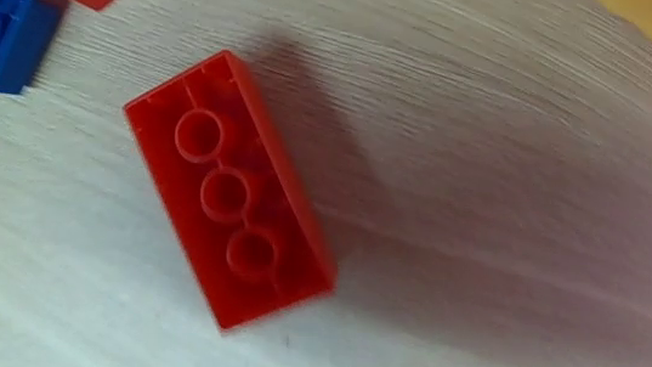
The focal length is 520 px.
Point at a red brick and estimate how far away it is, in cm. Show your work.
Position in the image: (228, 188)
Endpoints: (180, 75), (283, 309)
Apparent span = sqrt((283 - 180)**2 + (309 - 75)**2) = 256 px
Actual span ~ 6.4 cm
Depth = focal length * actual span / apparent span = 520 * 6.4 / 256 = 13.0 cm
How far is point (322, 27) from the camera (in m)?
0.139
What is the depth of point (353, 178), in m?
0.140
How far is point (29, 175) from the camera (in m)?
0.159
